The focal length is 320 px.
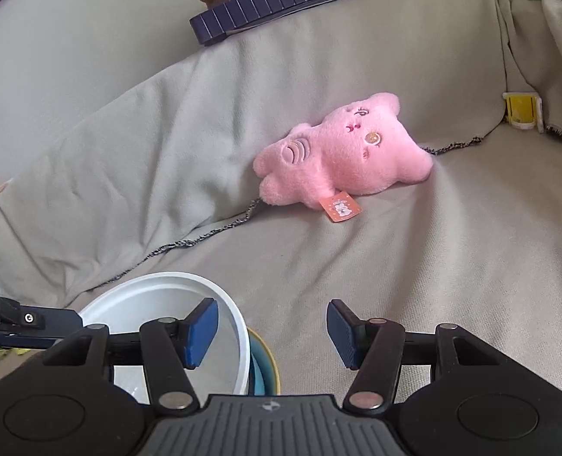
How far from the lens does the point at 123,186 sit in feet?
1.678

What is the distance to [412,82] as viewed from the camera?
460 millimetres

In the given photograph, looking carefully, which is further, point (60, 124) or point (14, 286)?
point (60, 124)

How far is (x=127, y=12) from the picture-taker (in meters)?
0.575

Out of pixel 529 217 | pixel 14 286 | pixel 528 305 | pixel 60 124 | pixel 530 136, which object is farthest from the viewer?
pixel 60 124

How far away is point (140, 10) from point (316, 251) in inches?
26.93

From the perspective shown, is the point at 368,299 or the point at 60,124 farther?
the point at 60,124

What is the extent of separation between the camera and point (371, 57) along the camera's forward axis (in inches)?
17.75

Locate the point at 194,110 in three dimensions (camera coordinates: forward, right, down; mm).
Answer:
(469, -133, -183)

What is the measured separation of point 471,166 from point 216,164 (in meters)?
0.380

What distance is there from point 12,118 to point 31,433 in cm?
98.3

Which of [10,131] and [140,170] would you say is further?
[10,131]

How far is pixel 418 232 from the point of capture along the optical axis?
1.028ft

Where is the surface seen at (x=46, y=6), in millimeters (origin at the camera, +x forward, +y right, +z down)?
(519, -608, -583)

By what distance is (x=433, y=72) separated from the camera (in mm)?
452

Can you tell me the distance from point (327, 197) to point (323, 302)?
0.172m

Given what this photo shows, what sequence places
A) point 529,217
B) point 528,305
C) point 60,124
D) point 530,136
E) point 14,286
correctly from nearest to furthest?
point 528,305 → point 529,217 → point 530,136 → point 14,286 → point 60,124

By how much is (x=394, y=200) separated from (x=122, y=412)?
1.262 feet

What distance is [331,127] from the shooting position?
0.418m

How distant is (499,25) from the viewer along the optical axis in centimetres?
39.9

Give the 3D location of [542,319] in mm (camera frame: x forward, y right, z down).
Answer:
(179, 200, 70)

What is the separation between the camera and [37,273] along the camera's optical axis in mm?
599

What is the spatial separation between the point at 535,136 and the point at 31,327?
629 mm
